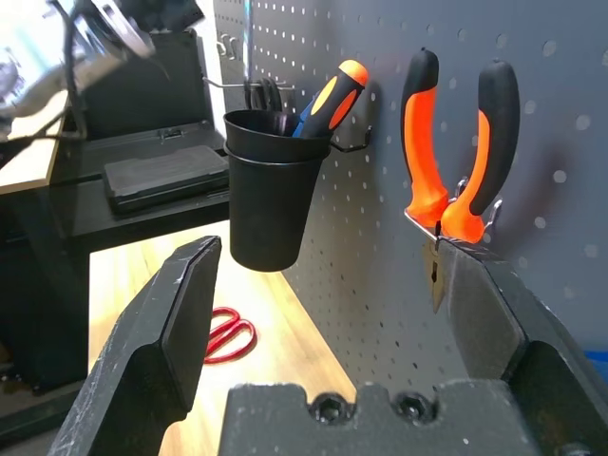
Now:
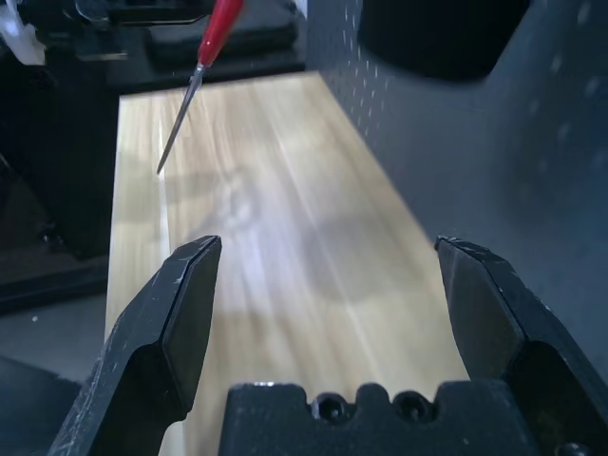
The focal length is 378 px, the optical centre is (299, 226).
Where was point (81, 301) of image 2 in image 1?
[38, 439]
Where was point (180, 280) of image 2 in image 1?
on the gripper
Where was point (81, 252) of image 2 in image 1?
[41, 386]
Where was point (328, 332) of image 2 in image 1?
hidden
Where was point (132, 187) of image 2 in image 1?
[104, 327]
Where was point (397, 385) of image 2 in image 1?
hidden
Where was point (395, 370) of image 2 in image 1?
hidden
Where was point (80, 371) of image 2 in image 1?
out of view
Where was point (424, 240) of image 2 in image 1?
[322, 341]
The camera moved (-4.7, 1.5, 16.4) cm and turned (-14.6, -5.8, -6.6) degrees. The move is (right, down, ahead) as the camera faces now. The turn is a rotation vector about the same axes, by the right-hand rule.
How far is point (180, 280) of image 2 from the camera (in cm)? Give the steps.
In image 1: it moves with the camera, so can't triangulate
Estimated depth ≈ 9.5 cm
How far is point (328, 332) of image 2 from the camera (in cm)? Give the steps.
In image 1: hidden, so can't triangulate
Estimated depth ≈ 29.4 cm
